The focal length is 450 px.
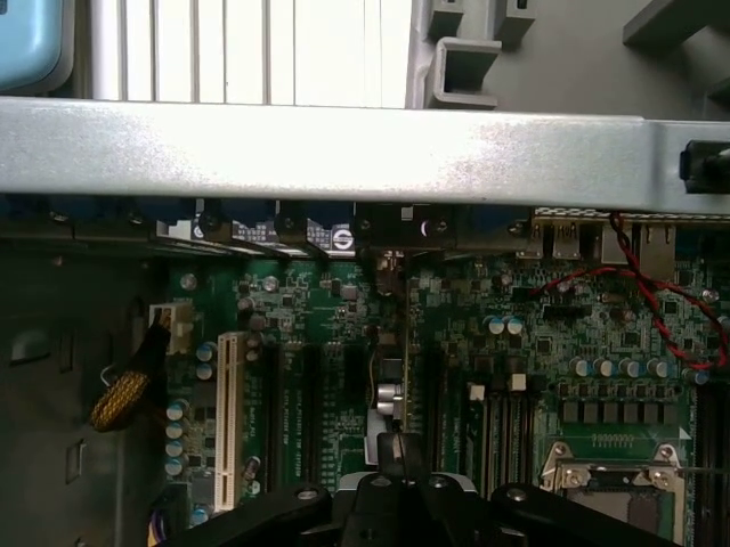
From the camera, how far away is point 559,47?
9.56 inches

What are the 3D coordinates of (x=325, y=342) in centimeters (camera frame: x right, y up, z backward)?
(-2.0, -3.2, -22.9)

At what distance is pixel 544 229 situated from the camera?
217mm

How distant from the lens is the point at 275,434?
22.9cm

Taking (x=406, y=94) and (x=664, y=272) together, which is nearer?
(x=664, y=272)

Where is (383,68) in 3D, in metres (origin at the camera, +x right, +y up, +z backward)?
(0.011, 0.115, -0.244)

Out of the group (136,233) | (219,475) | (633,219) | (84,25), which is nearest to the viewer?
(136,233)

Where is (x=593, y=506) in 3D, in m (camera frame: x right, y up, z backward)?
(0.119, -0.118, -0.230)

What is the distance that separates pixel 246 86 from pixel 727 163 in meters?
0.226

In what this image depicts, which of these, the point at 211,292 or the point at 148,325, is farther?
the point at 211,292

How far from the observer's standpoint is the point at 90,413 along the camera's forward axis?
0.578ft

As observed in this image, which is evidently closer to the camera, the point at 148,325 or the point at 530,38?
the point at 148,325

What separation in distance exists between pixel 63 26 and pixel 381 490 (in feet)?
0.838

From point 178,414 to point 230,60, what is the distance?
18.9 centimetres

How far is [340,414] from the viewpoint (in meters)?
0.229

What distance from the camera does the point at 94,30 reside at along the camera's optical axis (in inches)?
9.51

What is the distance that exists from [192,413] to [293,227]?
0.150 metres

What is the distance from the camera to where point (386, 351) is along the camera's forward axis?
8.90 inches

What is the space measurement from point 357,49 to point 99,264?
6.74 inches

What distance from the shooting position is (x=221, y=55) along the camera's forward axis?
244mm

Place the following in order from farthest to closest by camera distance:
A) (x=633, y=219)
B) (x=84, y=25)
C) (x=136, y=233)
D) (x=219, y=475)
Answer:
(x=84, y=25)
(x=219, y=475)
(x=633, y=219)
(x=136, y=233)

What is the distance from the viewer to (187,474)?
0.741 feet

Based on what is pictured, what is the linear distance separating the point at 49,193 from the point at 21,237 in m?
0.055
